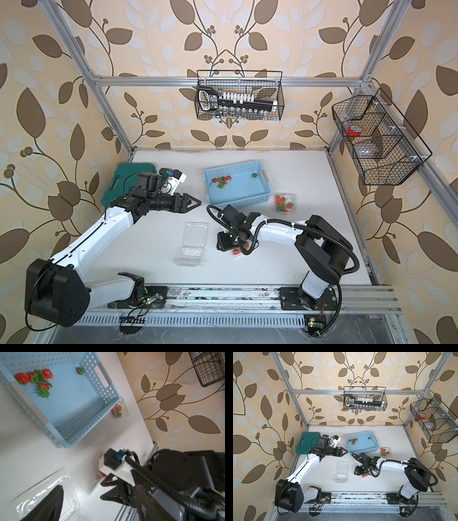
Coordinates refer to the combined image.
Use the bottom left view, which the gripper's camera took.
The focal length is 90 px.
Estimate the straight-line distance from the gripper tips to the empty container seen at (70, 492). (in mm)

193 mm

